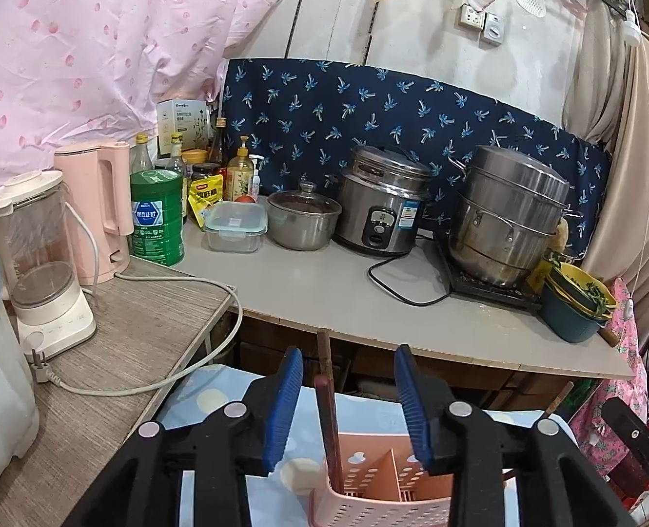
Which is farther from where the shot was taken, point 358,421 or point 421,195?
point 421,195

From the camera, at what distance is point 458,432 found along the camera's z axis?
64mm

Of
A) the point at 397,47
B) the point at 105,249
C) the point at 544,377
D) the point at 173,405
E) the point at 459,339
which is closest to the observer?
the point at 173,405

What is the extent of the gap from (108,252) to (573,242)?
4.312 feet

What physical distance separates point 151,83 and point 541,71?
1.327 meters

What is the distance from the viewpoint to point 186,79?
2.378 feet

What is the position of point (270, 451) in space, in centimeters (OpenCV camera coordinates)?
(-1.5, 4.8, 6.5)

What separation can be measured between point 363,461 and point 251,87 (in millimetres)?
1078

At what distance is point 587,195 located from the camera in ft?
2.409

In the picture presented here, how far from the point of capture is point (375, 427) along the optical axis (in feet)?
1.228

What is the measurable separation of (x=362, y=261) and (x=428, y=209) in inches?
15.86

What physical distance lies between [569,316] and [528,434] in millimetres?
732

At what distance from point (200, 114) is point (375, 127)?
589mm

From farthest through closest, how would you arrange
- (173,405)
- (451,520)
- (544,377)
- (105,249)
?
(544,377) > (105,249) > (173,405) > (451,520)

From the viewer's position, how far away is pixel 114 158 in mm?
357

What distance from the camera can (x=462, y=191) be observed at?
68.2 centimetres

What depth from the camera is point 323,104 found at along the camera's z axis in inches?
34.93

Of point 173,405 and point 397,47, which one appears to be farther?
point 397,47

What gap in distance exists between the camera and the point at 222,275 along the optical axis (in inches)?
23.22

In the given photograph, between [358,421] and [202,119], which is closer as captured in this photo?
[358,421]

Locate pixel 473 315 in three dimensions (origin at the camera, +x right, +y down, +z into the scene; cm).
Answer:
(33.9, 11.8, 61.8)

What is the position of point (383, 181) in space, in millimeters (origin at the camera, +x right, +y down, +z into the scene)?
(142, -200, 699)

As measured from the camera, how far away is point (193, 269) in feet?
1.933
